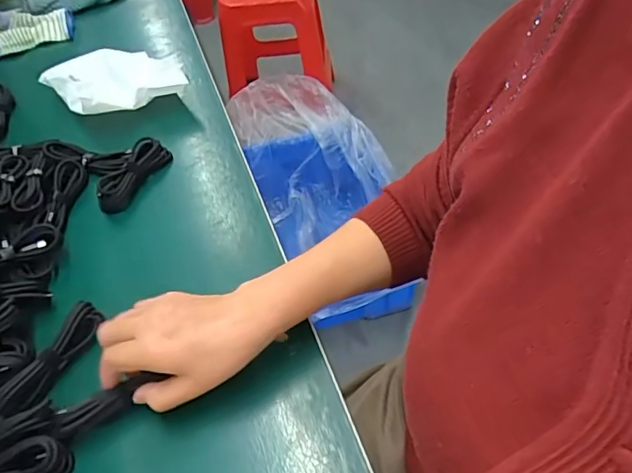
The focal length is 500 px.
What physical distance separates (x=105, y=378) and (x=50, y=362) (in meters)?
0.066

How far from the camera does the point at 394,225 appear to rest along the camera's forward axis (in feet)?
1.461

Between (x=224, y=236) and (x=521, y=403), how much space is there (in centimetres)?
39.0

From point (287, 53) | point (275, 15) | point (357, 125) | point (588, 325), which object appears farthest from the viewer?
point (287, 53)

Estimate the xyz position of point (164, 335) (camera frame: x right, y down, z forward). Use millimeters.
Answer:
(-111, 73, 368)

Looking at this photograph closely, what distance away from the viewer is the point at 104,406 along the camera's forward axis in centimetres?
39.3

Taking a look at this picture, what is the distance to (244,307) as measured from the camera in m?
0.390

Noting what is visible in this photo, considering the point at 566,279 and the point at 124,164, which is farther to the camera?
the point at 124,164

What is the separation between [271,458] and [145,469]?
0.096 m

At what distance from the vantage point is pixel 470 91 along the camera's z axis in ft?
0.954

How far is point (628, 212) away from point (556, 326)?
55 millimetres

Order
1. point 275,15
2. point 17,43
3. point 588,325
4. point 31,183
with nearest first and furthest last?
1. point 588,325
2. point 31,183
3. point 17,43
4. point 275,15

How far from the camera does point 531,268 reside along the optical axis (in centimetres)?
22.5

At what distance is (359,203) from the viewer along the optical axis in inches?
63.02

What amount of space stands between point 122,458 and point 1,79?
2.407 ft

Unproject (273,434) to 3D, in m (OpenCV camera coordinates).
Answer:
(-0.033, 0.156, 0.392)

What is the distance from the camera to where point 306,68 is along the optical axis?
2.023 m

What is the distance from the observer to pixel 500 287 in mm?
238

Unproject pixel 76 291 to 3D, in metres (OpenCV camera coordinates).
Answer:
(-0.249, 0.057, 0.522)

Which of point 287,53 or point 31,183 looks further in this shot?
point 287,53

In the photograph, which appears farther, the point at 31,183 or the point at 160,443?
the point at 31,183

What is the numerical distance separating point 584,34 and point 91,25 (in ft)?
2.998

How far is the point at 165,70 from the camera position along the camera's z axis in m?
0.764
